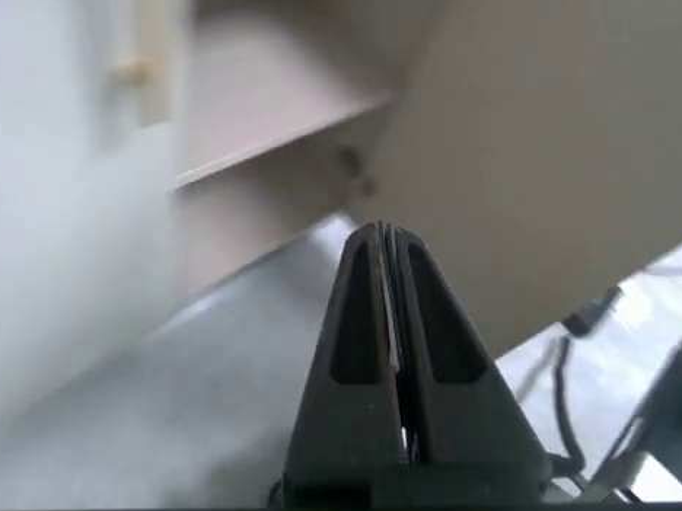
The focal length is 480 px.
> At what distance from the camera does the spot at pixel 633,89 appear in inches? Use a full sentence.
The range from the camera to the spot at pixel 633,89 is 19.3 inches.
> Can you tell me whether the spot at pixel 531,373 or the spot at pixel 585,268 is closer to the camera? Use a full sentence.
Comparing the spot at pixel 531,373 with the spot at pixel 585,268, the nearer to the camera is the spot at pixel 585,268.
> Is the spot at pixel 541,321 more distant from the camera than 50 inches? Answer yes or no.
no
> How far is the spot at pixel 75,427 to the spot at pixel 541,321 in inches? Use a full sentence.
In the real scene, the spot at pixel 75,427 and the spot at pixel 541,321 are separated by 28.4 inches, point to point.
> how far apart the spot at pixel 585,268 and the spot at pixel 531,373
Report lengths in inches. Use a full sentence.
The spot at pixel 585,268 and the spot at pixel 531,373 are 17.0 inches apart.
> depth of the spot at pixel 75,427
Report lengths in inches. Use a full sentence.
The spot at pixel 75,427 sits 26.8 inches from the camera.
